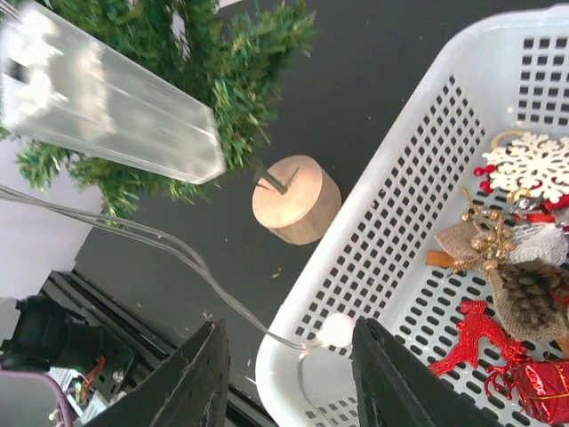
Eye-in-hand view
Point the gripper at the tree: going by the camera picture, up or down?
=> Nudge it up.
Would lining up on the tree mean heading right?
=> No.
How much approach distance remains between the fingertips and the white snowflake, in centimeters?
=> Around 20.9 cm forward.
